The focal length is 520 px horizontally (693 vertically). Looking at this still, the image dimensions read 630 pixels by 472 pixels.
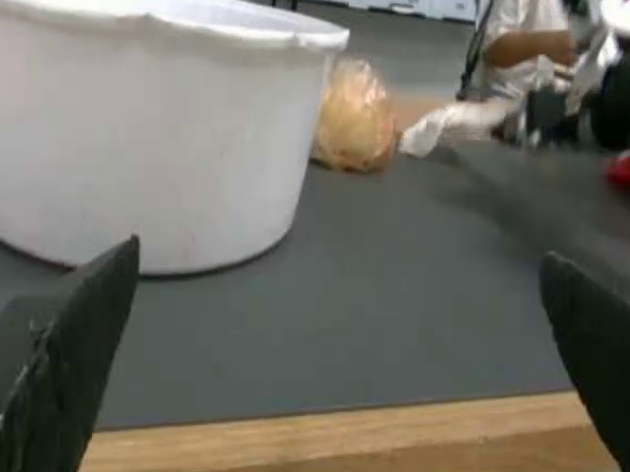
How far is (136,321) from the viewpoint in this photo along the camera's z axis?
0.819 feet

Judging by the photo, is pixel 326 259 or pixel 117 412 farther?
pixel 326 259

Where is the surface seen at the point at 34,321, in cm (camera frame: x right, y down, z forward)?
(-5.0, 1.1, 9.0)

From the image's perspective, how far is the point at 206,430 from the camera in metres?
0.207

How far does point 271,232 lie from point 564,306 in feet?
0.715

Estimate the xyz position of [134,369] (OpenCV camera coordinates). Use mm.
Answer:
(-79, 44, 223)

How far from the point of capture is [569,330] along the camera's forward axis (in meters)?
0.122

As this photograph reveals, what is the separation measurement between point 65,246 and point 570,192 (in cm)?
50.8

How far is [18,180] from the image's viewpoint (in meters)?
0.250

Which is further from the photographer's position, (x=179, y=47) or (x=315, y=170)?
(x=315, y=170)

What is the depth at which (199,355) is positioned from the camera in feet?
0.782

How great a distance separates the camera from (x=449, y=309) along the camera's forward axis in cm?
31.7

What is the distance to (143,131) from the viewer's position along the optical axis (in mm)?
244

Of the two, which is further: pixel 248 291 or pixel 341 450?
pixel 248 291

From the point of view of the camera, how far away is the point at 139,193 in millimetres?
258

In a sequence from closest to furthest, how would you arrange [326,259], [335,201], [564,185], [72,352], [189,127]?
1. [72,352]
2. [189,127]
3. [326,259]
4. [335,201]
5. [564,185]

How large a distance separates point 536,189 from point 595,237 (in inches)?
3.96

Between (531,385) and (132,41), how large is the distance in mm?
230

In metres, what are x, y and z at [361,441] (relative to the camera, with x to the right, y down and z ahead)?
(0.020, 0.066, 0.220)

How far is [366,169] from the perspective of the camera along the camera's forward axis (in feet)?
1.624

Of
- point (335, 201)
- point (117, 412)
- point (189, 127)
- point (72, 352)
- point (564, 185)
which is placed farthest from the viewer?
point (564, 185)

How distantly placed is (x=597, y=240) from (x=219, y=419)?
37.5 centimetres

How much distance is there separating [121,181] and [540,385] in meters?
0.226
